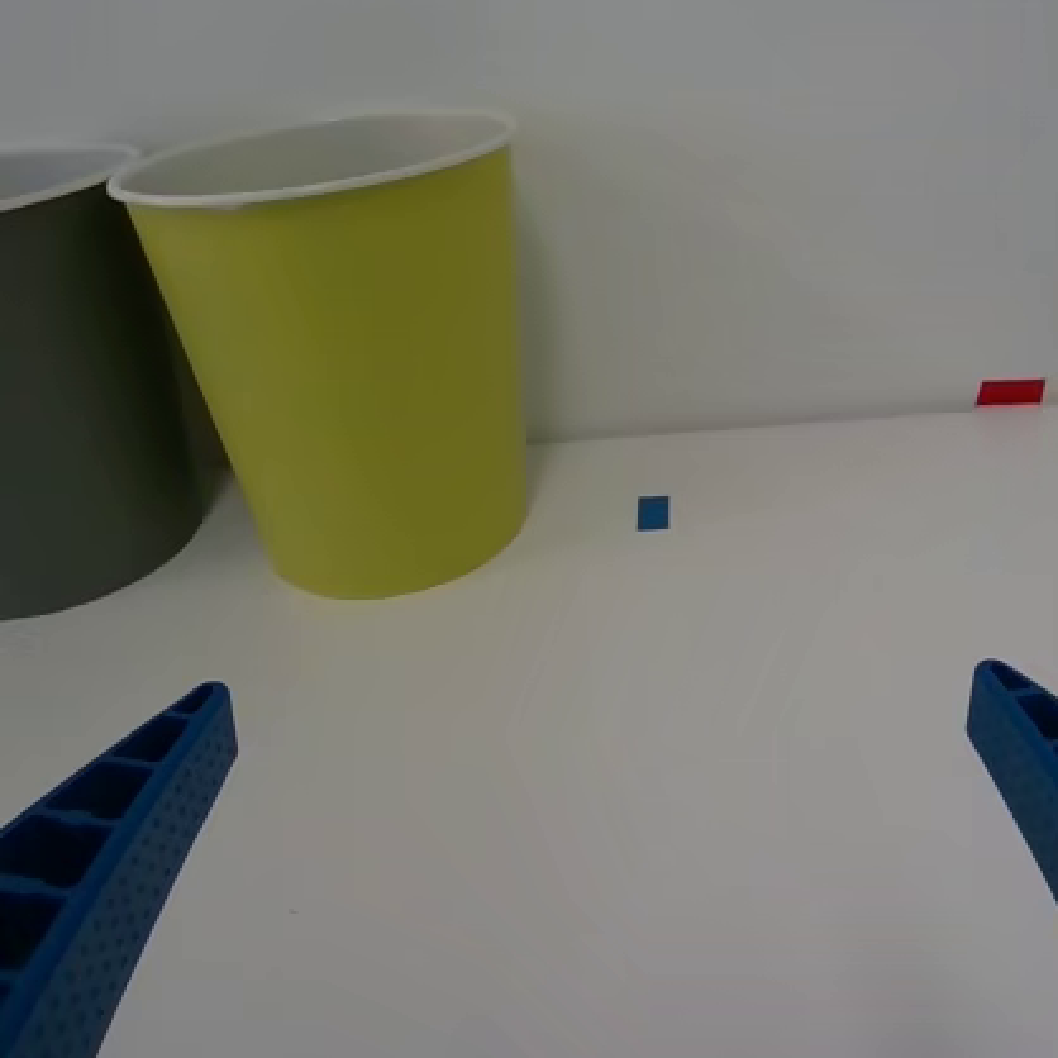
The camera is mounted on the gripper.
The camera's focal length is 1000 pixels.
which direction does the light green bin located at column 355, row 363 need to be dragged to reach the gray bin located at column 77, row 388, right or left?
left
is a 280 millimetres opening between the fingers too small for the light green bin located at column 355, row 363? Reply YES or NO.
NO
